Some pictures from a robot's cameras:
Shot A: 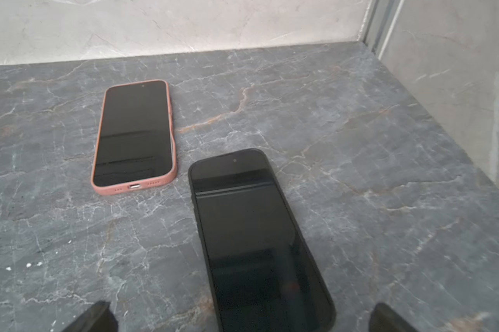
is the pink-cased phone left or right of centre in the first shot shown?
left
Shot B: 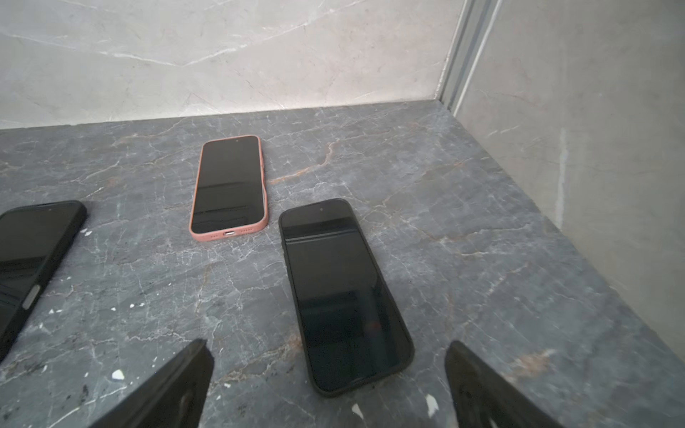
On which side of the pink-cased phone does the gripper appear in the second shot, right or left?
right
